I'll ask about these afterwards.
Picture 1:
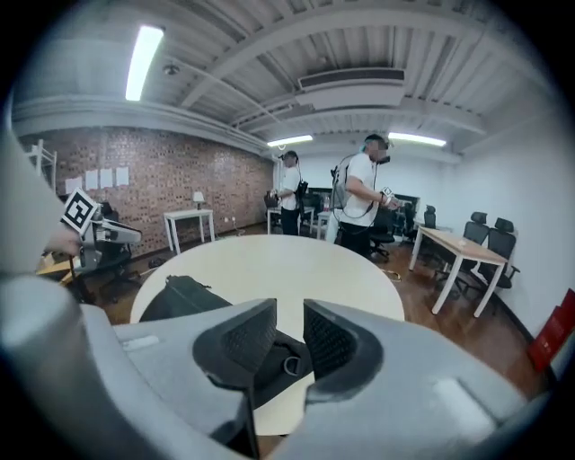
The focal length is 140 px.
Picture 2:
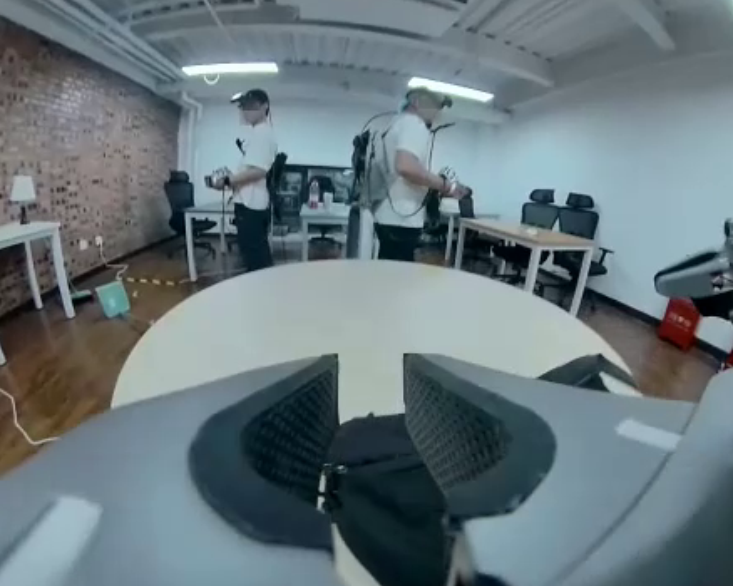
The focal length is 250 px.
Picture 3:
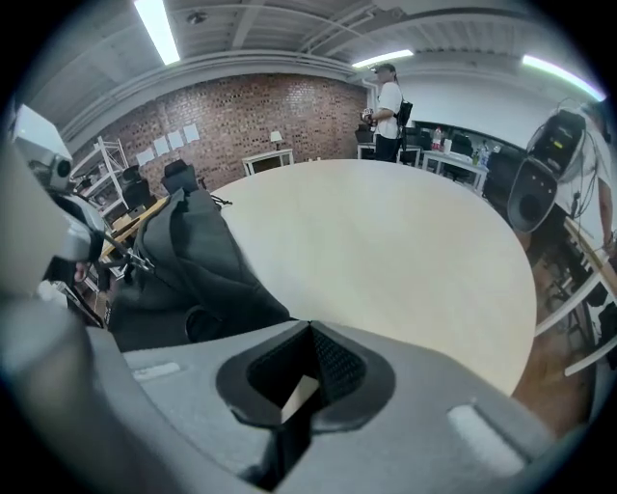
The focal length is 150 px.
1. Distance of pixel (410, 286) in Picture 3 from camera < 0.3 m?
yes
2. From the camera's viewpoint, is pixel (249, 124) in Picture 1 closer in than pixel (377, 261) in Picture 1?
no
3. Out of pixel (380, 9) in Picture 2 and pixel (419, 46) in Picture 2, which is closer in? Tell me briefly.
Pixel (380, 9) in Picture 2, I think.
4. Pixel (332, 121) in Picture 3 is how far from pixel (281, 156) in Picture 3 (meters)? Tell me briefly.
Roughly 1.66 m.
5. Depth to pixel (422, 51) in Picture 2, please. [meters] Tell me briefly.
Its depth is about 2.40 m.
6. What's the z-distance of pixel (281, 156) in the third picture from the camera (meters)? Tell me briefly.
2.76 m.
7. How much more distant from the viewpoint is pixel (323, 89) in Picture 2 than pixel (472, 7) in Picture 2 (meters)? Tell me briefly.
I'd say 1.53 m.
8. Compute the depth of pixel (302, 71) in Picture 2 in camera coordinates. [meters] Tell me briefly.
It's about 2.91 m away.
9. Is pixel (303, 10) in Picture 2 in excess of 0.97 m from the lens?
yes
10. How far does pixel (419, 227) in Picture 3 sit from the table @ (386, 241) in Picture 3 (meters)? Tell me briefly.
Roughly 0.08 m in a straight line.
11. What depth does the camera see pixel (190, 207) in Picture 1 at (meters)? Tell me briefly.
Estimated at 2.59 m.
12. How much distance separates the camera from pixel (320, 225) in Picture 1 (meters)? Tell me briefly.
2.35 m.
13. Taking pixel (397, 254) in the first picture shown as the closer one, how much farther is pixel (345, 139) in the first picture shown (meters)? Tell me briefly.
Roughly 0.82 m.
